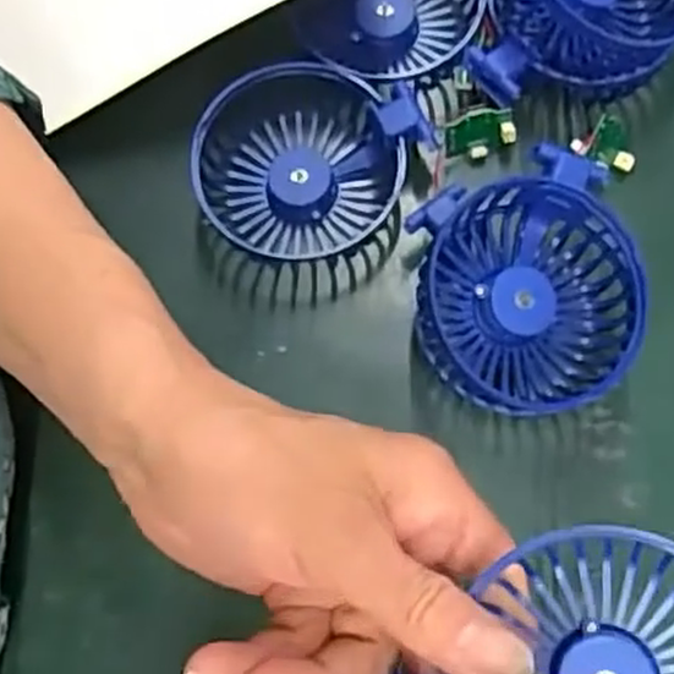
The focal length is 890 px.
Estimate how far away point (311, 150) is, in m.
0.376
